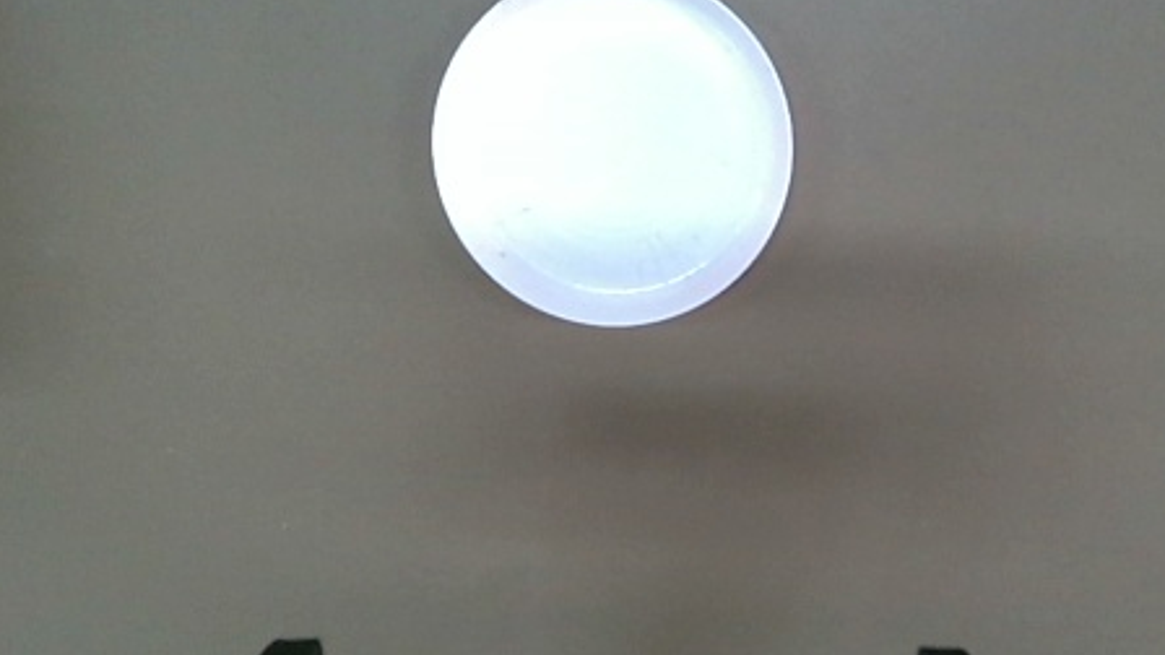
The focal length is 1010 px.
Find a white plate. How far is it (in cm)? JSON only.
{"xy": [612, 144], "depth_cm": 52.8}
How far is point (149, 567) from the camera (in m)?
0.599
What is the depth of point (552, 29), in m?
0.511
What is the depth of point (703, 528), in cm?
58.7
